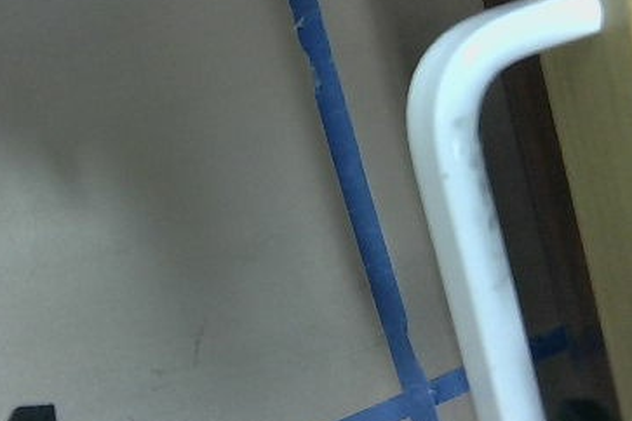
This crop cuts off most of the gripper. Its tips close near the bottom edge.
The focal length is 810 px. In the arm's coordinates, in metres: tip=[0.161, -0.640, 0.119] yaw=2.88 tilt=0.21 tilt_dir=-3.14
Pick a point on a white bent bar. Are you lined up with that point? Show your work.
White bent bar: at (453, 75)
Going straight down, the gripper lands at: (204, 276)
Offset right in the picture ≈ 0.037 m
Offset up in the picture ≈ 0.068 m
Picture right, in the arm's axes = (cos(yaw), sin(yaw)) = (cos(2.88), sin(2.88)) = (-0.966, 0.259)
Picture up, in the arm's axes = (-sin(yaw), cos(yaw)) = (-0.259, -0.966)
Move = offset right × picture right + offset up × picture up = 0.037 × (-0.966, 0.259) + 0.068 × (-0.259, -0.966) = (-0.053, -0.056) m
Target = tip + move = (0.161, -0.640) + (-0.053, -0.056) = (0.108, -0.696) m
Distance to move = √((-0.053)² + (-0.056)²) = 0.077 m
Lined up (within 0.02 m)? 0.077 ≥ 0.02, so no
